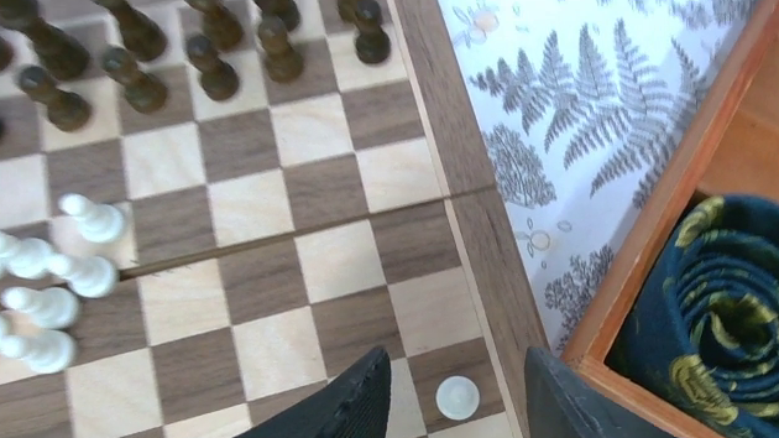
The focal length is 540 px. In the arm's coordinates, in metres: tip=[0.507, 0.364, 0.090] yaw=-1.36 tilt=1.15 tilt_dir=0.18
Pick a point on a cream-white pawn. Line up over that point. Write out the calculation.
Cream-white pawn: pixel (100, 217)
Going straight down, the gripper lands at: (452, 381)
Error right in the image ≈ -0.133 m
Error up in the image ≈ 0.060 m
Image right, in the arm's axes = (cos(yaw), sin(yaw)) = (cos(-1.36), sin(-1.36)) = (0.209, -0.978)
Image up, in the arm's axes = (-sin(yaw), cos(yaw)) = (0.978, 0.209)
Move = error right * image right + error up * image up = -0.133 * (0.209, -0.978) + 0.060 * (0.978, 0.209) = (0.031, 0.143) m
Goal = tip + move = (0.507, 0.364) + (0.031, 0.143) = (0.538, 0.507) m
Length of the move = sqrt(0.031^2 + 0.143^2) = 0.146 m
Lined up already (within 0.02 m)? 0.146 >= 0.02, so no
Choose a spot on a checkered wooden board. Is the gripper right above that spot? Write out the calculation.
Checkered wooden board: pixel (297, 157)
Going straight down, the gripper lands at: (452, 381)
Error right in the image ≈ -0.065 m
Error up in the image ≈ 0.093 m
Image right, in the arm's axes = (cos(yaw), sin(yaw)) = (cos(-1.36), sin(-1.36)) = (0.209, -0.978)
Image up, in the arm's axes = (-sin(yaw), cos(yaw)) = (0.978, 0.209)
Move = error right * image right + error up * image up = -0.065 * (0.209, -0.978) + 0.093 * (0.978, 0.209) = (0.077, 0.083) m
Goal = tip + move = (0.507, 0.364) + (0.077, 0.083) = (0.584, 0.447) m
Length of the move = sqrt(0.077^2 + 0.083^2) = 0.113 m
Lined up (within 0.02 m)? 0.113 >= 0.02, so no
